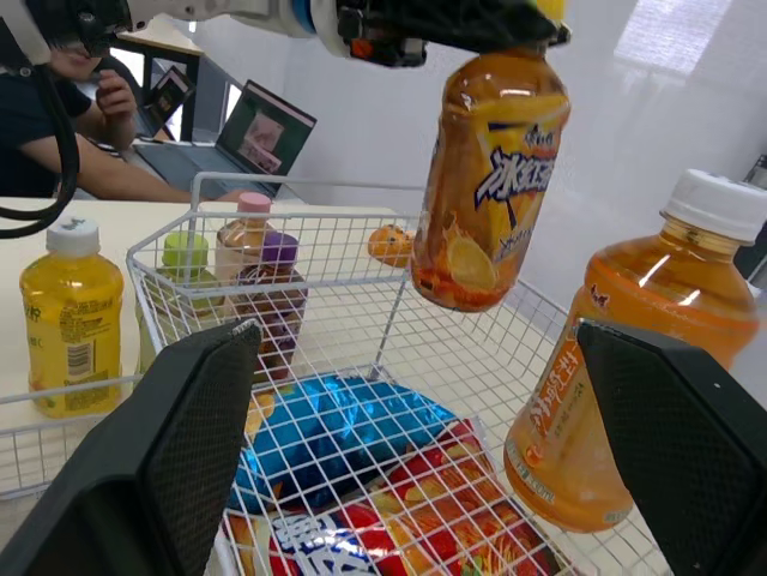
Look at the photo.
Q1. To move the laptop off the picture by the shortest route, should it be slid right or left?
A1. left

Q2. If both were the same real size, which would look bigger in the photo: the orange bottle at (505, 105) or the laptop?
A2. the orange bottle

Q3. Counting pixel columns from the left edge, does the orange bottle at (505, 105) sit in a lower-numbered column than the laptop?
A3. no

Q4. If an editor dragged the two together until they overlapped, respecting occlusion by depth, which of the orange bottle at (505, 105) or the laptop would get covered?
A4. the laptop

